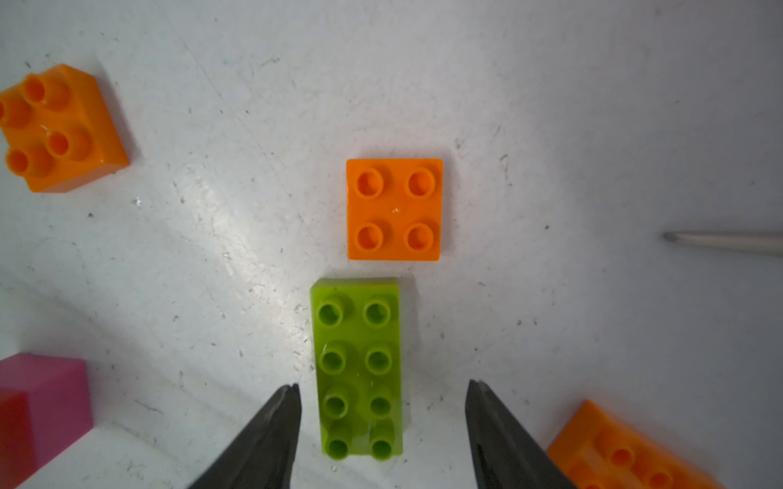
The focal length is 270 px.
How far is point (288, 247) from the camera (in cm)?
10.4
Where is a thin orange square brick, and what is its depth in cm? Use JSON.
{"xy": [607, 457], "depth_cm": 9.7}
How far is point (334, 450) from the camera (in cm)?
10.2
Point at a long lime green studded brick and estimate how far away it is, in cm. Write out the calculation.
Position in the image: (355, 306)
Endpoints: (354, 279), (359, 454)
Size in the image = sqrt((359 - 354)^2 + (454 - 279)^2) = 175 px
Physical size: about 6.2 cm
Distance from the camera = focal length * physical size / size in the image = 270 * 6.2 / 175 = 9.6 cm
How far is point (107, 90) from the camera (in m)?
0.10
